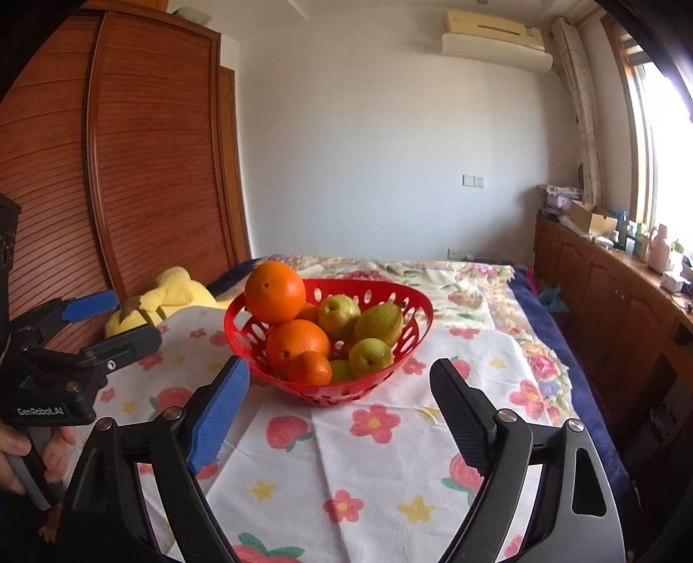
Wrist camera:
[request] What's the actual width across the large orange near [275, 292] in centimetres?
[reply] That'd be about 7.5 cm.
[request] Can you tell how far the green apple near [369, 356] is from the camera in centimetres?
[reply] It's roughly 26.1 cm from the lens.
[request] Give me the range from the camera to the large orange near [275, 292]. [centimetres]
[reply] The camera is 30.3 cm from the large orange near [275, 292].
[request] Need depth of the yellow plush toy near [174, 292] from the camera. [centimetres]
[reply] Close to 69.2 cm.
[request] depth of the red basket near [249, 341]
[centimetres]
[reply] Roughly 31.8 cm from the viewpoint.
